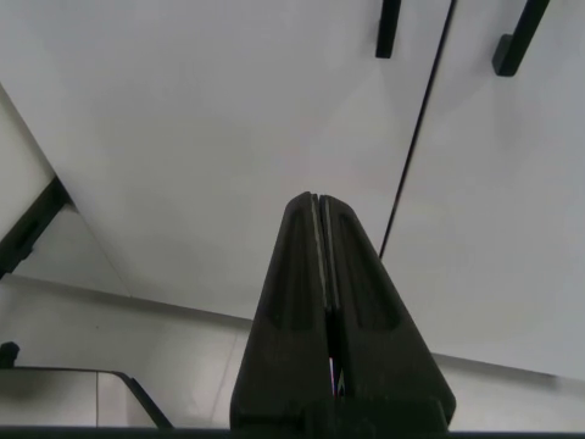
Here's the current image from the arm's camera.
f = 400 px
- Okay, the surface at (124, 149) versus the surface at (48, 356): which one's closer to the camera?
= surface at (124, 149)
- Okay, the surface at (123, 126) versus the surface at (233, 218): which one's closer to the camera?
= surface at (123, 126)
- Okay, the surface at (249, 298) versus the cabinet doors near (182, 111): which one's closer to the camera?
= cabinet doors near (182, 111)
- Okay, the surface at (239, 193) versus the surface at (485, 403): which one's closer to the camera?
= surface at (239, 193)
